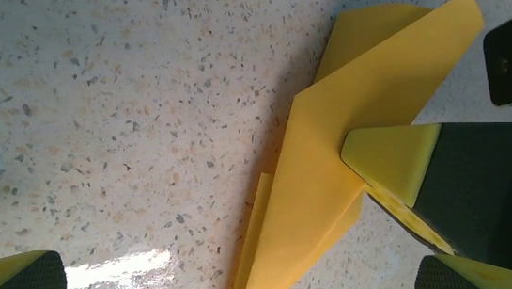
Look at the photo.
Q1. How far off are the gripper fingertips from the yellow paper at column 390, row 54? No need to be exact.
A1. The separation between the fingertips and the yellow paper measures 131mm.

